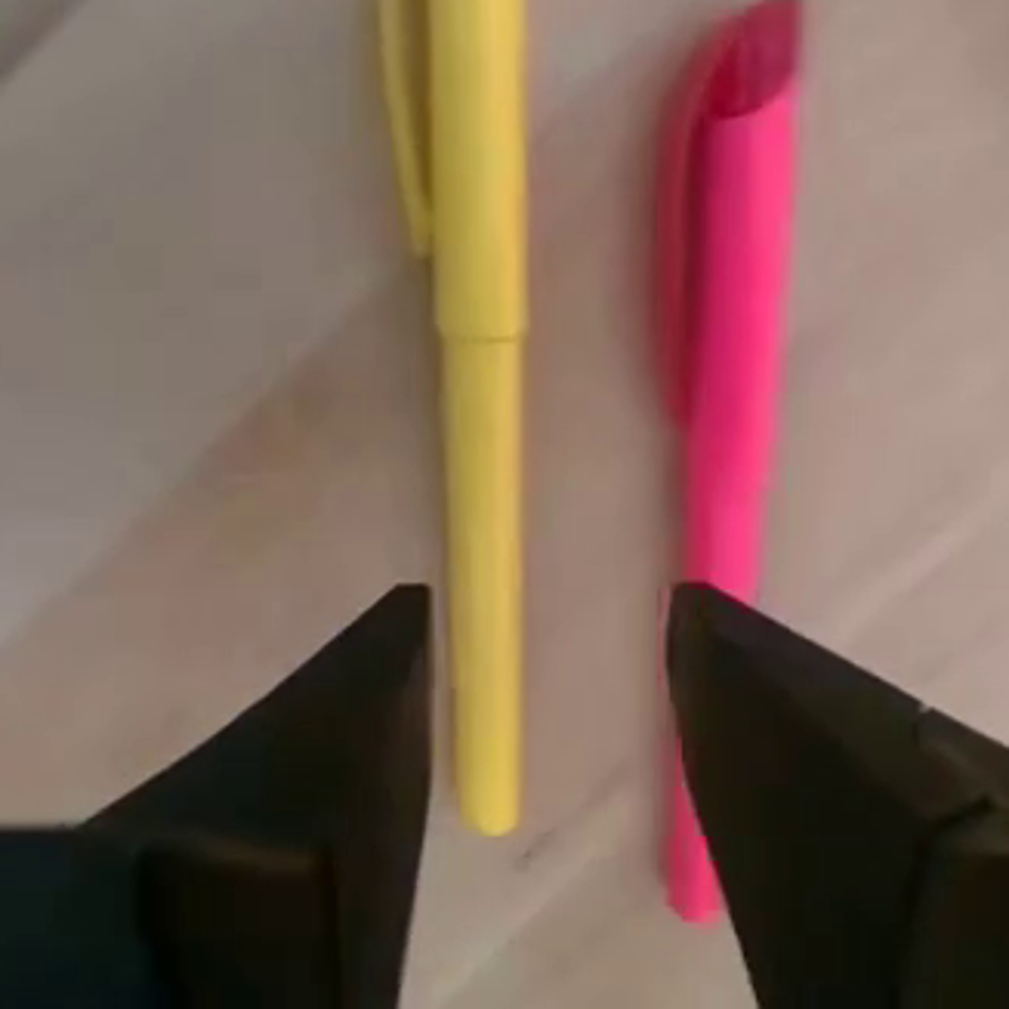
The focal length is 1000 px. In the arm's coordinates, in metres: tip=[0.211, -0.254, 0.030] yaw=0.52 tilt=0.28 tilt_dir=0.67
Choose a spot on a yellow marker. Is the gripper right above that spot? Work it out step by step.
Yellow marker: at (467, 362)
Spot straight below the gripper: (493, 550)
Error right in the picture ≈ -0.004 m
Error up in the picture ≈ 0.025 m
Picture right, in the arm's axes = (cos(yaw), sin(yaw)) = (cos(0.52), sin(0.52)) = (0.868, 0.497)
Picture up, in the arm's axes = (-sin(yaw), cos(yaw)) = (-0.497, 0.868)
Move = error right · picture right + error up · picture up = -0.004 · (0.868, 0.497) + 0.025 · (-0.497, 0.868) = (-0.016, 0.020) m
New position = tip + move = (0.211, -0.254) + (-0.016, 0.020) = (0.195, -0.234) m
Length of the move = √((-0.016)² + 0.020²) = 0.026 m
Lined up (within 0.02 m)? 0.026 ≥ 0.02, so no
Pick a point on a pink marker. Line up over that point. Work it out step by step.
Pink marker: at (735, 427)
Spot straight below the gripper: (493, 550)
Error right in the picture ≈ 0.032 m
Error up in the picture ≈ 0.015 m
Picture right, in the arm's axes = (cos(yaw), sin(yaw)) = (cos(0.52), sin(0.52)) = (0.868, 0.497)
Picture up, in the arm's axes = (-sin(yaw), cos(yaw)) = (-0.497, 0.868)
Move = error right · picture right + error up · picture up = 0.032 · (0.868, 0.497) + 0.015 · (-0.497, 0.868) = (0.020, 0.029) m
New position = tip + move = (0.211, -0.254) + (0.020, 0.029) = (0.231, -0.225) m
Length of the move = √(0.020² + 0.029²) = 0.035 m
Lined up already (within 0.02 m)? 0.035 ≥ 0.02, so no
